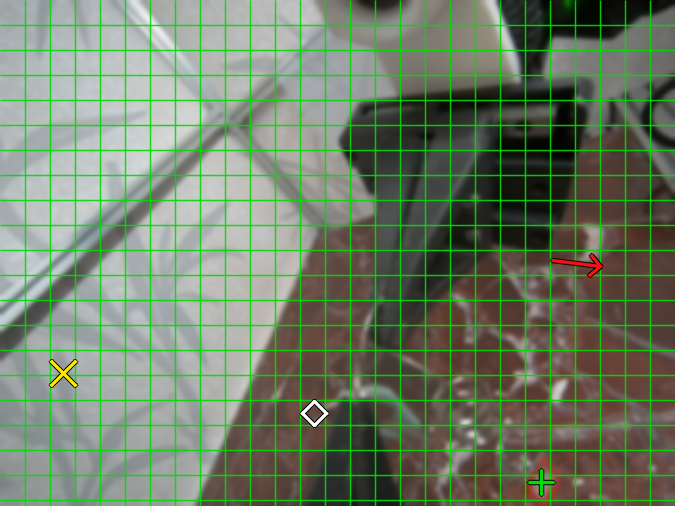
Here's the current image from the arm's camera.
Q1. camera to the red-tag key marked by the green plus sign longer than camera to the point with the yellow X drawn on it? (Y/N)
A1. N

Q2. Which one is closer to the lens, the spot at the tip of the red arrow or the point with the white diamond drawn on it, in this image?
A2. The spot at the tip of the red arrow

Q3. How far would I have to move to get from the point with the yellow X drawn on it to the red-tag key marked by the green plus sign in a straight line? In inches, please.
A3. About 25.2 inches

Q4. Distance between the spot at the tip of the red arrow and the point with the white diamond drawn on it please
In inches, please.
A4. About 17.6 inches

